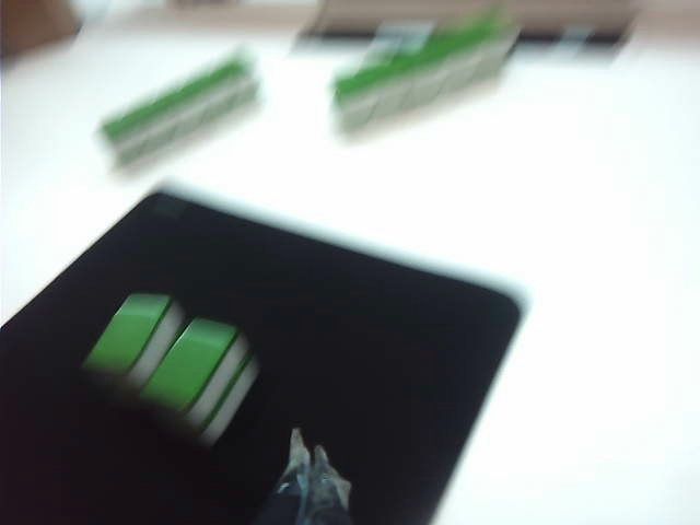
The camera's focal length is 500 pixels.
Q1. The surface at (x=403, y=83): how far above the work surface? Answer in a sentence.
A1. Relative to the work surface, the height of the surface at (x=403, y=83) is 3.6 centimetres.

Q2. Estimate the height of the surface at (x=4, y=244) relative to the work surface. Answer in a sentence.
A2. Relative to the work surface, the height of the surface at (x=4, y=244) is 0.0 centimetres.

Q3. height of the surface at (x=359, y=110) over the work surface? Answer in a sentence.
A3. Measured up from the work surface, the surface at (x=359, y=110) is at 2.6 centimetres.

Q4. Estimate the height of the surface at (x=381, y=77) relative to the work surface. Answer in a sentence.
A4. Relative to the work surface, the height of the surface at (x=381, y=77) is 4.5 centimetres.

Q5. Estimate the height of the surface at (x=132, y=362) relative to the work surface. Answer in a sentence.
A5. The surface at (x=132, y=362) is 4.8 centimetres above the work surface.

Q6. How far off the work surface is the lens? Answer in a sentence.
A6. The camera is 26.9 centimetres above the work surface.

